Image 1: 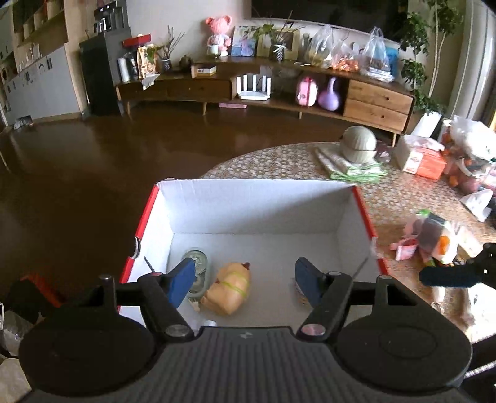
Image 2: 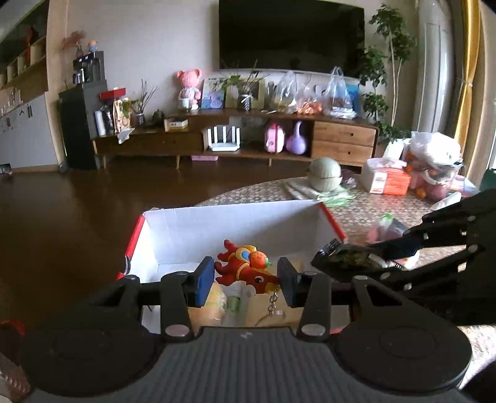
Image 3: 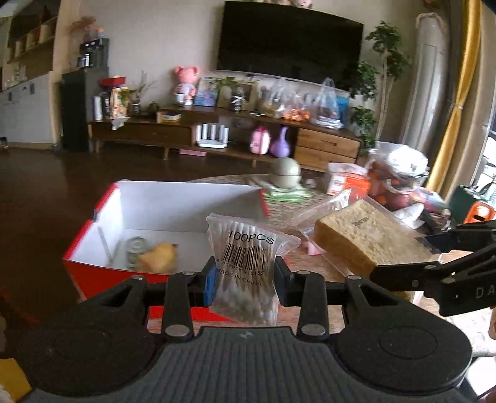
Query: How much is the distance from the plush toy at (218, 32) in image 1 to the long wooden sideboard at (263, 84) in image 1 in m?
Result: 0.58
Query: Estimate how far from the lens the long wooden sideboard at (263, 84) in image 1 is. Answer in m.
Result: 1.59
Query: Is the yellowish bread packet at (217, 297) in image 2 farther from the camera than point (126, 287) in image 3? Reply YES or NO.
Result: YES
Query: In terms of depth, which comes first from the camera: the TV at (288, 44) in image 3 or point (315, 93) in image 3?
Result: TV at (288, 44) in image 3
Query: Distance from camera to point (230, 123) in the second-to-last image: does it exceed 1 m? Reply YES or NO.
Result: YES
